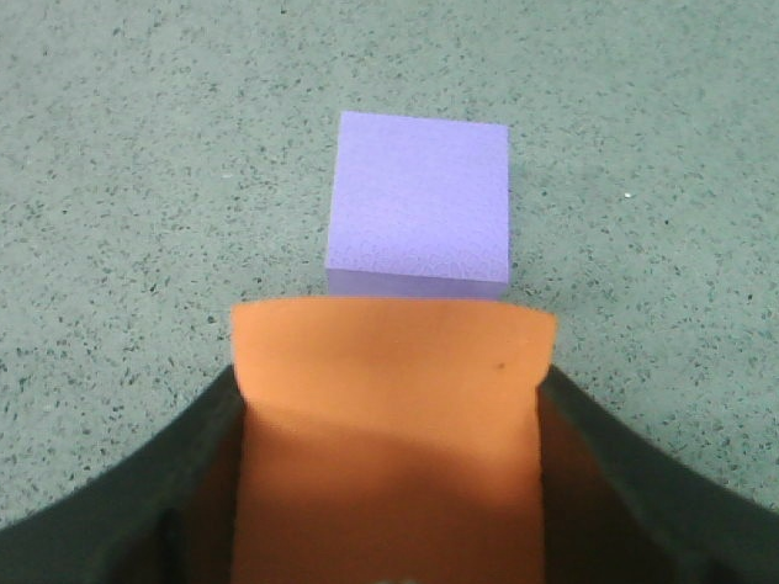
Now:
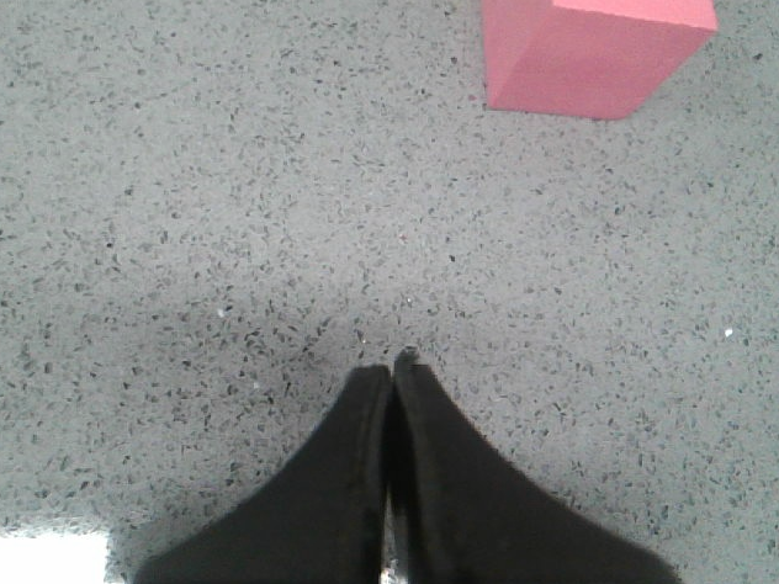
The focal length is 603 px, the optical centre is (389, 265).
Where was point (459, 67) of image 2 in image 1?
out of view
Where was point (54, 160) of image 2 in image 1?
out of view
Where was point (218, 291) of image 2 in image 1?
out of view
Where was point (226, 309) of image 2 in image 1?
out of view
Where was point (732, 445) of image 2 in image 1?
out of view
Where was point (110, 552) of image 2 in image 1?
out of view
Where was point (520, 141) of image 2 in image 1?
out of view
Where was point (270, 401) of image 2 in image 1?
out of view
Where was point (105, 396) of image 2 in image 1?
out of view
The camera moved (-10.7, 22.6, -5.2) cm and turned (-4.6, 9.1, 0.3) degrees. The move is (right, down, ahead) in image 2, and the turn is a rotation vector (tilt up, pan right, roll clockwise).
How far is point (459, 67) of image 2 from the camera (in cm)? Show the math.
In image 1: out of view, so can't triangulate
Depth by eye: about 24.7 cm
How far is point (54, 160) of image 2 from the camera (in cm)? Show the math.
In image 1: out of view, so can't triangulate
Depth by eye: about 20.4 cm
